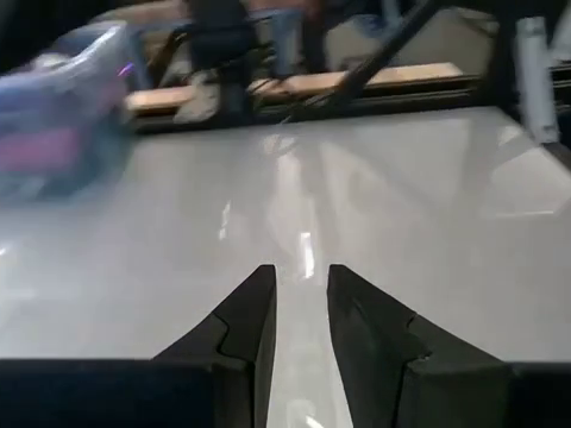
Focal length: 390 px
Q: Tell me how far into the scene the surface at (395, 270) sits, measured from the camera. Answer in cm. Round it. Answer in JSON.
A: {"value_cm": 32}
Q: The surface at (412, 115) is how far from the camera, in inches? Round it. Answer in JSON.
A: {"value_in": 21}
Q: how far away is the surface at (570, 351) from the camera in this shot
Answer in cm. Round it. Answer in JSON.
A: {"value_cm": 26}
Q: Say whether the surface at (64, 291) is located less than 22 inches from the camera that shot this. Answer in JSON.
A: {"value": true}
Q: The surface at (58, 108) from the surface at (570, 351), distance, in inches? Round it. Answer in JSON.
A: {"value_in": 18}
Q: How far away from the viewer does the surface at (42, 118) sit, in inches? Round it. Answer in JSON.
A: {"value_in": 14}
